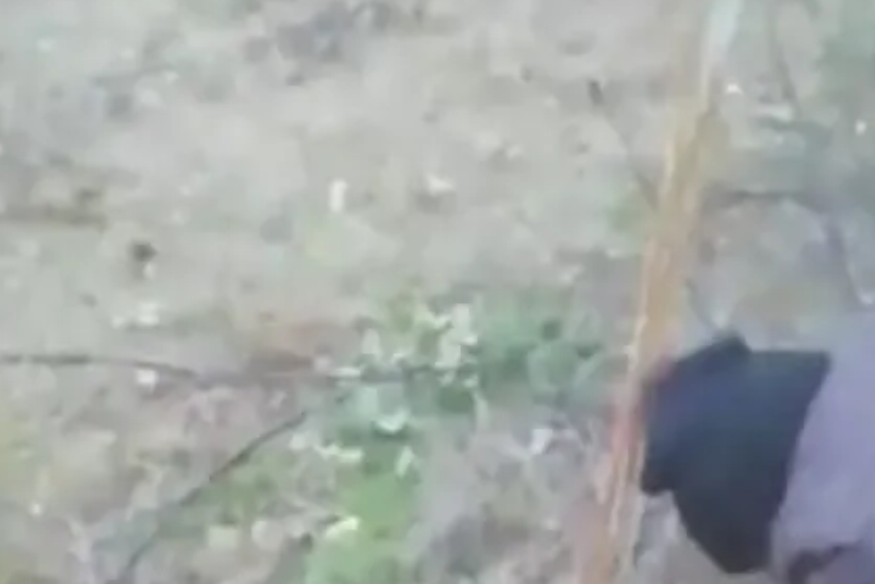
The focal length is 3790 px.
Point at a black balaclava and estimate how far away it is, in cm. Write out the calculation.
Location: (727, 442)
Opposite edges: (714, 564), (744, 340)
Span in the image = sqrt((744 - 714)**2 + (564 - 340)**2) = 226 px
Real span ~ 23.0 cm
Distance = focal length * real span / span in the image = 3790 * 23.0 / 226 = 385.7 cm
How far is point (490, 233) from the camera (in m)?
4.27
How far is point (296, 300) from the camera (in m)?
4.36
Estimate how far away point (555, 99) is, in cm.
421.6
